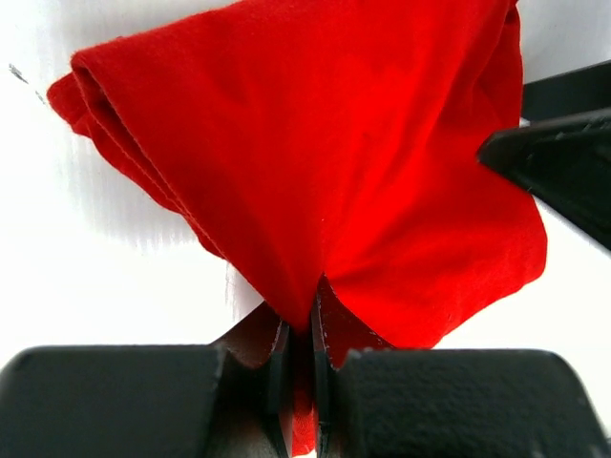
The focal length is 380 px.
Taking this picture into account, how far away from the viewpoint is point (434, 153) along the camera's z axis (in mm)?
169

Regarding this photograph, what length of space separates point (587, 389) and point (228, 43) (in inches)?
16.43

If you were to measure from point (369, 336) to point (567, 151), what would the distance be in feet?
0.303

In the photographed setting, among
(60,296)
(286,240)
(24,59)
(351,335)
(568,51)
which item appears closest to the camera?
(351,335)

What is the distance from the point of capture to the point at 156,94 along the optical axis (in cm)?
10.2

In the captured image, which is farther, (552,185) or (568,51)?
(568,51)

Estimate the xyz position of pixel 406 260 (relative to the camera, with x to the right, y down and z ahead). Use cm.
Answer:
(4.8, 1.1, 17.2)

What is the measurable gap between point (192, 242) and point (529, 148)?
153 millimetres

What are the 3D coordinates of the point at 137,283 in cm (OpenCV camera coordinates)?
(-8.4, 2.5, 19.4)

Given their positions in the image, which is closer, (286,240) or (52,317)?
(286,240)

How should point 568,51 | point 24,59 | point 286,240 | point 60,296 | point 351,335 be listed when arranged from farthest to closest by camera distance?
point 568,51 → point 60,296 → point 24,59 → point 286,240 → point 351,335

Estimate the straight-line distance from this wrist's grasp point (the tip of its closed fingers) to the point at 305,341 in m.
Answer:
0.051

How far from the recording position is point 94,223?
0.180m

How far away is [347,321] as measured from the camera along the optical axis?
93 millimetres

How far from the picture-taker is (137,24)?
158mm

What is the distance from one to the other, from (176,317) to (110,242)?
0.053 meters

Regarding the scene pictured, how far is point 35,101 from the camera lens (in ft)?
0.519

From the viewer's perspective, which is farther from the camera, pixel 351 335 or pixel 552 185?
pixel 552 185

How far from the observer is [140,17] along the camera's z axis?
0.158m

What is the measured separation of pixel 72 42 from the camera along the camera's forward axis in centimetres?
15.4

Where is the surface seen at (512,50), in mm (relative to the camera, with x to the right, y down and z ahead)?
(106, -93, 186)

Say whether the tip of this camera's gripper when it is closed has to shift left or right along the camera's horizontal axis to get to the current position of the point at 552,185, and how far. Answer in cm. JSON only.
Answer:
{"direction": "right", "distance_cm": 8.6}

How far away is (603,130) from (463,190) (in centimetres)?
6.8

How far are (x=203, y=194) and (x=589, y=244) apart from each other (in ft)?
0.942

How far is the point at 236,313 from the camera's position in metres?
0.213

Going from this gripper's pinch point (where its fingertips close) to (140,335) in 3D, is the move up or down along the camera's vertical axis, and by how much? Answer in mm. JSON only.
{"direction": "down", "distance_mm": 37}

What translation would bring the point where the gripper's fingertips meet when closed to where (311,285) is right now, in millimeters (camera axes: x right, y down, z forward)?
(5, -2, -33)
